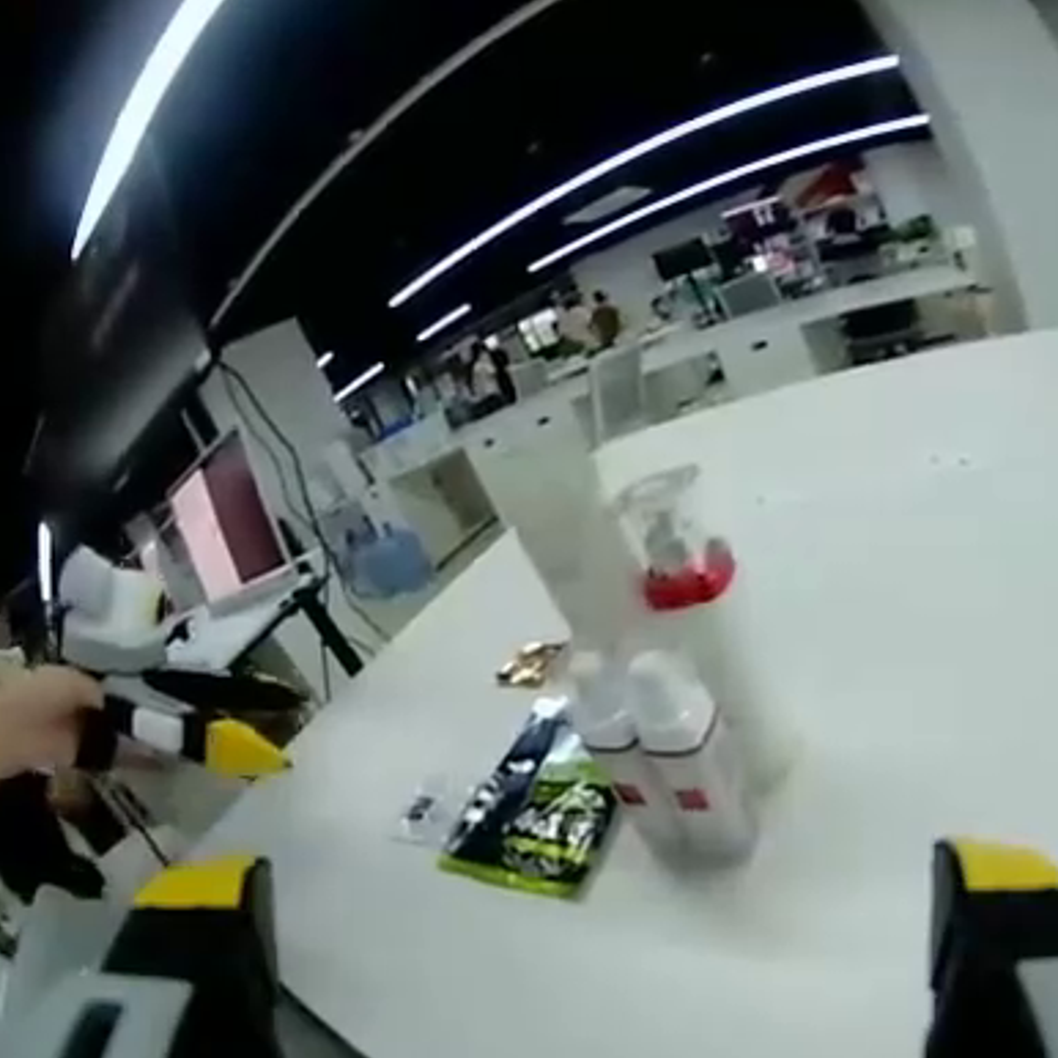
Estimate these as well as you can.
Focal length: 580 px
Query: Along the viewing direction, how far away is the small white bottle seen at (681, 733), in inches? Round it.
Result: ~9 inches.
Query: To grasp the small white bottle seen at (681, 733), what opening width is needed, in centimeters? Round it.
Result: ~3 centimeters.
